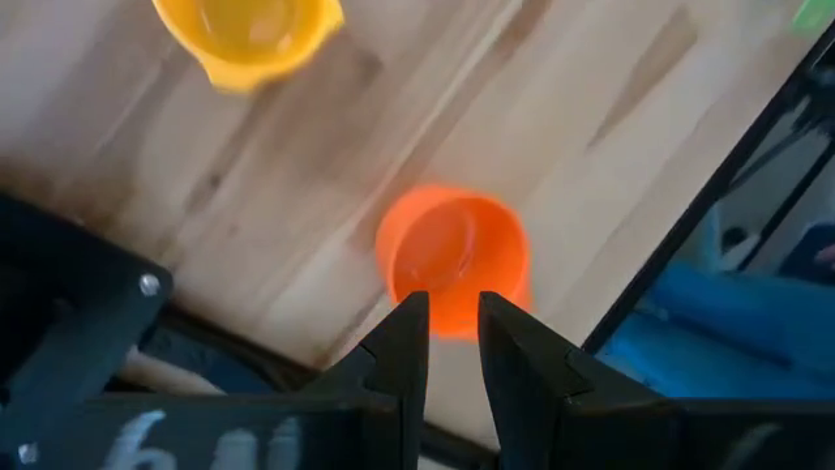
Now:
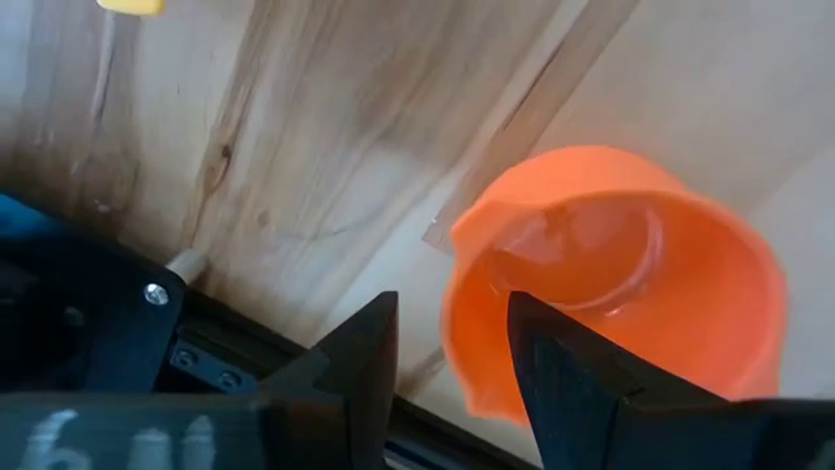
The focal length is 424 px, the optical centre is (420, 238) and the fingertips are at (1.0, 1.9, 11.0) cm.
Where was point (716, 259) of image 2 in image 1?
[504, 238]
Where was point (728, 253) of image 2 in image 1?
[509, 233]
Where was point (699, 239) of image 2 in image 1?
[491, 224]
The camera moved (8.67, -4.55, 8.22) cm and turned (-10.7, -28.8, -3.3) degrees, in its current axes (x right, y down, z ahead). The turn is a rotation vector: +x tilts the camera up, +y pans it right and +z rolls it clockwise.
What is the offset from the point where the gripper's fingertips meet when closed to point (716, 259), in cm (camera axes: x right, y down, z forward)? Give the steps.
In image 1: (504, 238)
Lens distortion: small
Corrected for the turn = (504, 238) rotated by (10.7, 28.8, 3.3) degrees = (784, 158)
Disparity in y = 158 − 259 = -101 px
Pixels from centre = 158 − 238 = -80 px
Depth = (focal length × move down − pixels from centre × move ahead) / disparity = (424 × (-4.55) − (-80) × 8.22) / (-101) = (-1929.2 − (-657.6)) / (-101) = -1271.6 / (-101) = 12.6 cm
Right of the camera = (x − centre x) × depth / focal length = (716 − 420) × 12.6 / 424 = 8.8 cm
Down from the camera = (y − centre y) × depth / focal length = (259 − 238) × 12.6 / 424 = 0.6 cm
From the fingertips = (right, down, depth) − fingertips = (8.8, 0.6, 12.6) − (1.0, 1.9, 11.0) = (7.8, -1.3, 1.6) cm
Is that point where the fingertips would close? no
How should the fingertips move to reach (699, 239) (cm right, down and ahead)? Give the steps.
In image 1: (491, 224)
Lens distortion: small
Corrected for the turn = (491, 224) rotated by (10.7, 28.8, 3.3) degrees = (765, 140)
Disparity in y = 140 − 239 = -99 px
Pixels from centre = 140 − 238 = -98 px
Depth = (focal length × move down − pixels from centre × move ahead) / disparity = (424 × (-4.55) − (-98) × 8.22) / (-99) = (-1929.2 − (-805.56)) / (-99) = -1123.64 / (-99) = 11.3 cm
Right of the camera = (x − centre x) × depth / focal length = (699 − 420) × 11.3 / 424 = 7.4 cm
Down from the camera = (y − centre y) × depth / focal length = (239 − 238) × 11.3 / 424 = 0.0 cm
From the fingertips = (right, down, depth) − fingertips = (7.4, 0.0, 11.3) − (1.0, 1.9, 11.0) = (6.4, -1.9, 0.3) cm
Is that point where the fingertips would close? no
